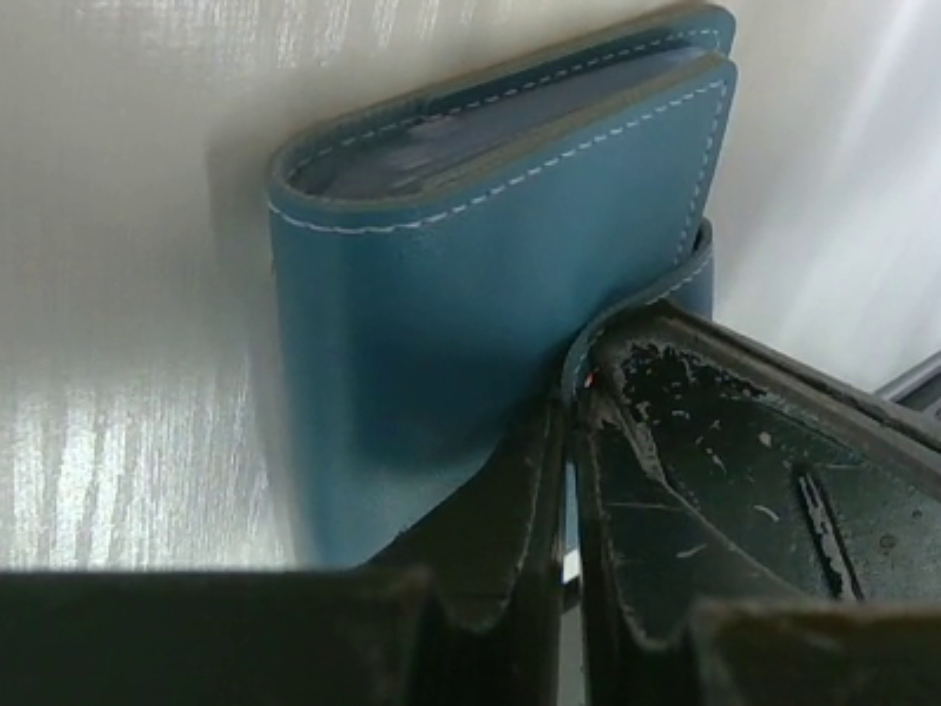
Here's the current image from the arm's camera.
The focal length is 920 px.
Question: Current distance from fingertips to the card holder seen at [463, 225]? Answer in a sentence.
Answer: That's about 5.2 cm.

